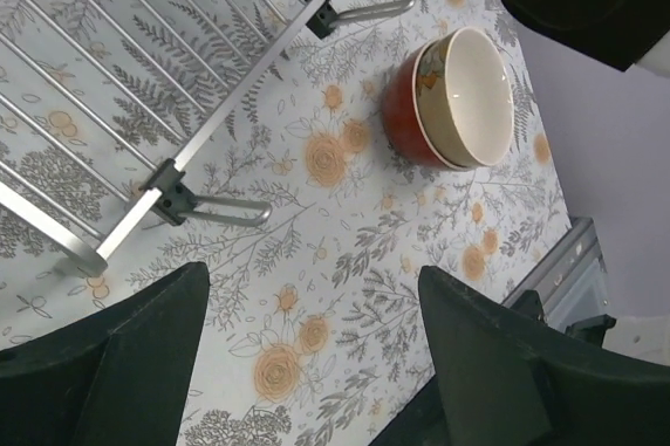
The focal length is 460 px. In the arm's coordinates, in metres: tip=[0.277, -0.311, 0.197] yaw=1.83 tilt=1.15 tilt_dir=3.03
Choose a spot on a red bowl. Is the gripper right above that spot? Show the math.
Red bowl: pixel (402, 124)
Where the gripper would land: (138, 278)
Error right in the picture ≈ 0.193 m
Error up in the picture ≈ 0.130 m
Picture right, in the arm's axes = (cos(yaw), sin(yaw)) = (cos(1.83), sin(1.83)) = (-0.256, 0.967)
Picture up, in the arm's axes = (-sin(yaw), cos(yaw)) = (-0.967, -0.256)
Move = error right * picture right + error up * picture up = 0.193 * (-0.256, 0.967) + 0.130 * (-0.967, -0.256) = (-0.175, 0.153) m
New position = tip + move = (0.277, -0.311) + (-0.175, 0.153) = (0.102, -0.158) m
Distance to move = sqrt((-0.175)^2 + 0.153^2) = 0.232 m
Lined up (within 0.02 m)? 0.232 >= 0.02, so no
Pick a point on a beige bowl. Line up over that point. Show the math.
Beige bowl: pixel (464, 97)
Where the gripper would land: (138, 278)
Error right in the picture ≈ 0.258 m
Error up in the picture ≈ 0.164 m
Picture right, in the arm's axes = (cos(yaw), sin(yaw)) = (cos(1.83), sin(1.83)) = (-0.256, 0.967)
Picture up, in the arm's axes = (-sin(yaw), cos(yaw)) = (-0.967, -0.256)
Move = error right * picture right + error up * picture up = 0.258 * (-0.256, 0.967) + 0.164 * (-0.967, -0.256) = (-0.225, 0.208) m
New position = tip + move = (0.277, -0.311) + (-0.225, 0.208) = (0.052, -0.103) m
Distance to move = sqrt((-0.225)^2 + 0.208^2) = 0.306 m
Lined up already (within 0.02 m)? 0.306 >= 0.02, so no
